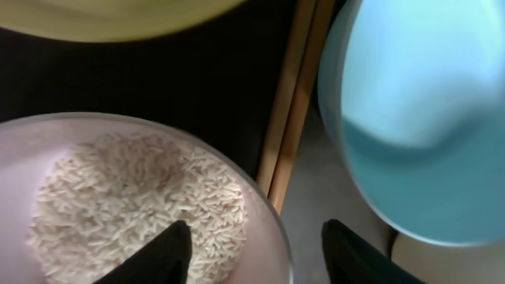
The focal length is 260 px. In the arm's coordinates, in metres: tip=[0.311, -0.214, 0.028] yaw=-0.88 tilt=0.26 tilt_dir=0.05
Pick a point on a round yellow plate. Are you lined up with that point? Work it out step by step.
Round yellow plate: at (91, 20)
Spot straight below the gripper: (245, 208)
Offset right in the image ≈ -0.058 m
Offset up in the image ≈ 0.076 m
Image right, in the arm's axes = (cos(yaw), sin(yaw)) = (cos(-0.88), sin(-0.88)) = (0.637, -0.771)
Image up, in the arm's axes = (-sin(yaw), cos(yaw)) = (0.771, 0.637)
Move = offset right · image right + offset up · image up = -0.058 · (0.637, -0.771) + 0.076 · (0.771, 0.637) = (0.022, 0.093) m
Target = tip + move = (0.311, -0.214) + (0.022, 0.093) = (0.333, -0.121) m
Length of the move = √(0.022² + 0.093²) = 0.096 m
Lined up (within 0.02 m)? 0.096 ≥ 0.02, so no
